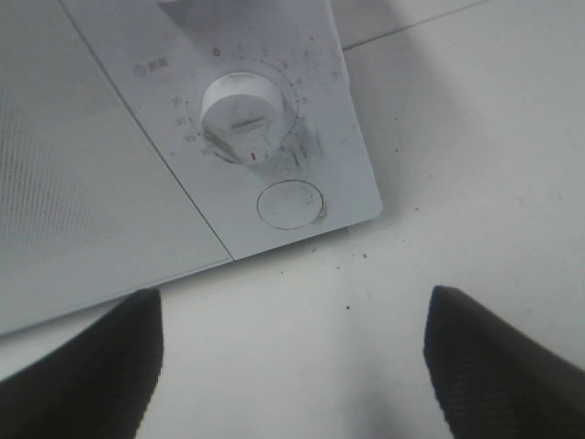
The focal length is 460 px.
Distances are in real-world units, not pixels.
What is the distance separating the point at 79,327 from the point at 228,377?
122mm

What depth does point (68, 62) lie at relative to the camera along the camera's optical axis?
0.192 m

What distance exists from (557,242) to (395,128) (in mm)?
154

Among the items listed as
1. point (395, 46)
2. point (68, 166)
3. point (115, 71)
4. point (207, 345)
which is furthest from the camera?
point (395, 46)

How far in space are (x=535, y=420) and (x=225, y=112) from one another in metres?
0.158

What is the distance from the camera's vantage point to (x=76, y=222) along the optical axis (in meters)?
0.255

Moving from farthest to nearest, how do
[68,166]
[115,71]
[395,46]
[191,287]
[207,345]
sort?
1. [395,46]
2. [191,287]
3. [207,345]
4. [68,166]
5. [115,71]

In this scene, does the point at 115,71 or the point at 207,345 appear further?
the point at 207,345

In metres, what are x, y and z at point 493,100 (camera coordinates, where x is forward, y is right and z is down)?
(0.342, 0.150, -0.089)

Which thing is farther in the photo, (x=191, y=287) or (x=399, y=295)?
(x=191, y=287)

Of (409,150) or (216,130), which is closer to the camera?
(216,130)

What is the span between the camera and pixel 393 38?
1.533ft

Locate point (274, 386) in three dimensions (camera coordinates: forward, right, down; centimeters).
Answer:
(23.2, -0.9, 8.2)

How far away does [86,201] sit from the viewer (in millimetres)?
245

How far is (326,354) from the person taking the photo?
0.235 meters

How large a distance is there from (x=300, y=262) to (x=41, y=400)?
219 millimetres

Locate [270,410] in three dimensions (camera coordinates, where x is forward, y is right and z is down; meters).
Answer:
(0.223, -0.010, 0.091)

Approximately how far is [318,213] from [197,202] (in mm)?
67

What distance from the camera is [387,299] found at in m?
0.246

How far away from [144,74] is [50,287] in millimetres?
165

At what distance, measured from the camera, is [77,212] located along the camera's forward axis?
250mm

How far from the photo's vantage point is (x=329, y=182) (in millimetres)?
246

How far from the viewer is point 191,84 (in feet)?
0.659
